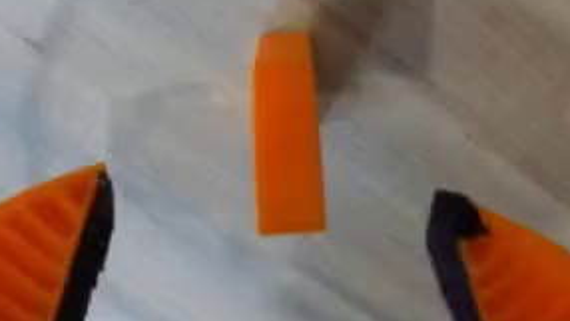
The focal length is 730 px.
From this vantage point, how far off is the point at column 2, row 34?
approx. 274 millimeters

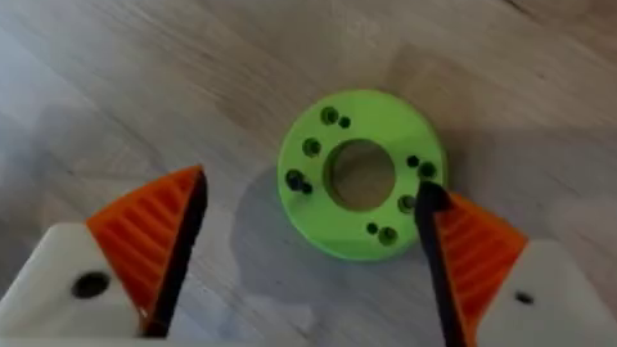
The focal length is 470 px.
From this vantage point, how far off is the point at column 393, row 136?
approx. 237 millimeters

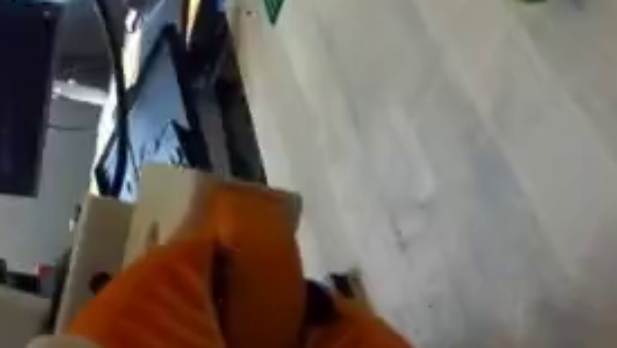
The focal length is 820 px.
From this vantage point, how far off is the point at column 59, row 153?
approx. 2520 millimeters

